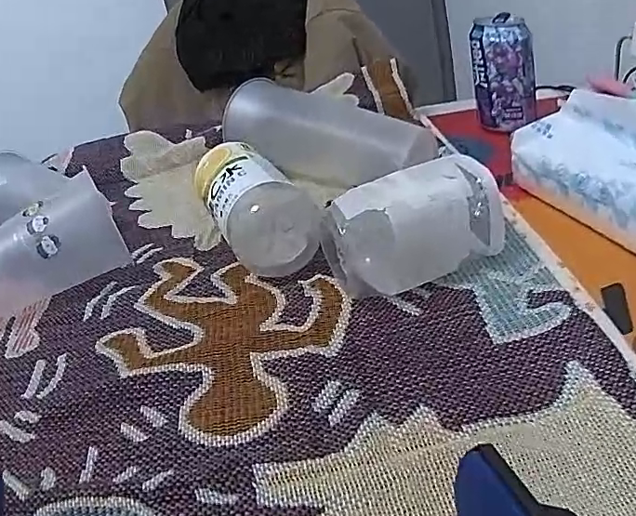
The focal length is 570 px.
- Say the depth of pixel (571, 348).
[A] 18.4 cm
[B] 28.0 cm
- B
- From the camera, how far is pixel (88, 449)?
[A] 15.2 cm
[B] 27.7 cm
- B
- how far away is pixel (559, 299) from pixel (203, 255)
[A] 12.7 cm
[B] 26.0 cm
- B
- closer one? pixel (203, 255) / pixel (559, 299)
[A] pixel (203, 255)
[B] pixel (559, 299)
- B
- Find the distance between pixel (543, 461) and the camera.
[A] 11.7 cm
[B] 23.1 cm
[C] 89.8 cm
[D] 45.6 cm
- B
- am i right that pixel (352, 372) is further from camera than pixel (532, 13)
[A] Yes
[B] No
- B
